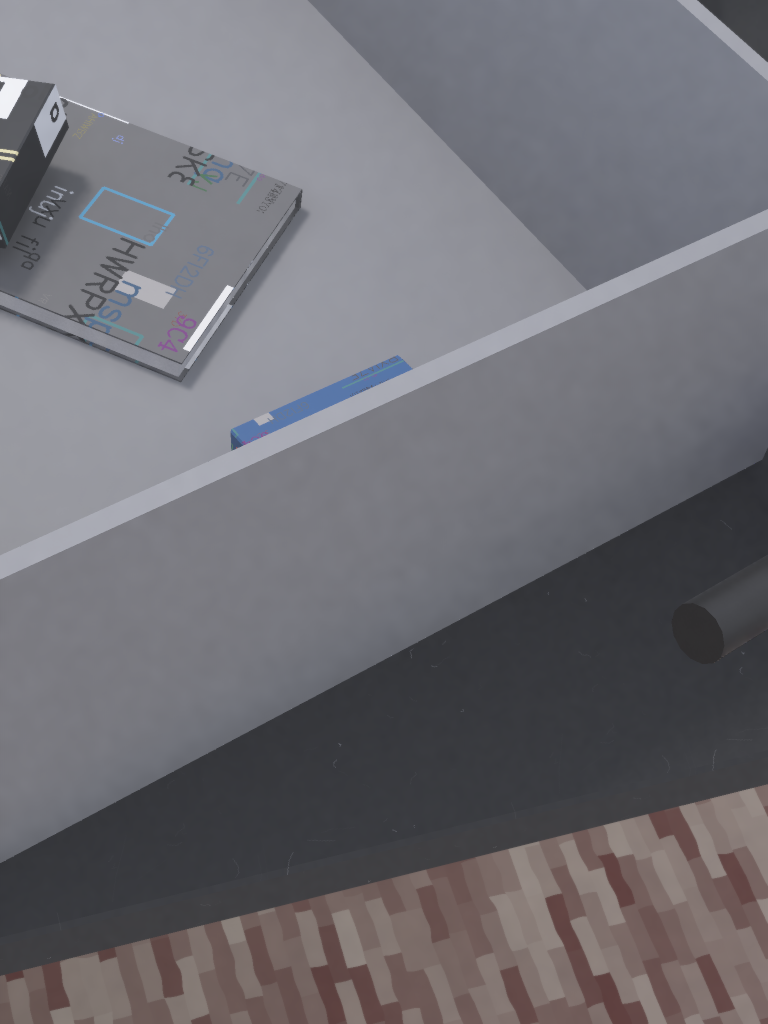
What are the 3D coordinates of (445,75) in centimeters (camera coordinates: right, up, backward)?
(3.0, 21.1, -87.2)

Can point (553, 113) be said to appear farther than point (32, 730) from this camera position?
Yes

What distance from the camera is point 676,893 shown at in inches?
64.41

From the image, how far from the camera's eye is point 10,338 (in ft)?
2.58

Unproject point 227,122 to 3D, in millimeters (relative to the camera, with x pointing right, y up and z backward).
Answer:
(-77, 192, -887)

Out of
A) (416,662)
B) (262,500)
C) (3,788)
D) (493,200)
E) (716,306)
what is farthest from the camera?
(493,200)

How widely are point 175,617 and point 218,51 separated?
16.77 inches

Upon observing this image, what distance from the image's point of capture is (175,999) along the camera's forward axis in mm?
1523

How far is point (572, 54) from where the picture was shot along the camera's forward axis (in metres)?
0.78

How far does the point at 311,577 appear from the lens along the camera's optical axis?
0.62 m

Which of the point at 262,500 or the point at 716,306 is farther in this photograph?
the point at 716,306

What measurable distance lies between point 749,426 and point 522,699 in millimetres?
158

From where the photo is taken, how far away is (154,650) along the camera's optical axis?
1.958ft

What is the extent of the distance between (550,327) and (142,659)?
174 millimetres

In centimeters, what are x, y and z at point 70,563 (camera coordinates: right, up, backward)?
(-9.2, -1.5, -52.8)

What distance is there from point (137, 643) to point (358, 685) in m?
0.14

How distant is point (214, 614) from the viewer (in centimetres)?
60.3

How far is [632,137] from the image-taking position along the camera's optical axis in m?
0.77

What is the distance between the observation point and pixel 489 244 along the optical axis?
0.86 metres

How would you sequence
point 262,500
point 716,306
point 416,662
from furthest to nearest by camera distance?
point 416,662, point 716,306, point 262,500

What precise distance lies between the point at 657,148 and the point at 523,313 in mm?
108

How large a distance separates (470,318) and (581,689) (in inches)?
7.78
